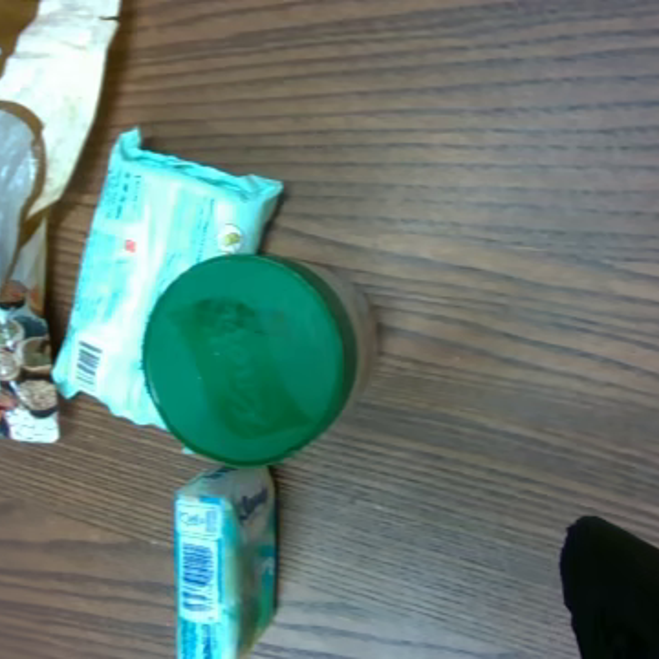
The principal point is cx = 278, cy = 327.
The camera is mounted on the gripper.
- Find x, y, z, in centimeters, such that the jar is at the fingertip point plus (x, y, z) along the camera axes x right, y down, z forward.
= (-0.5, -3.4, 8.3)
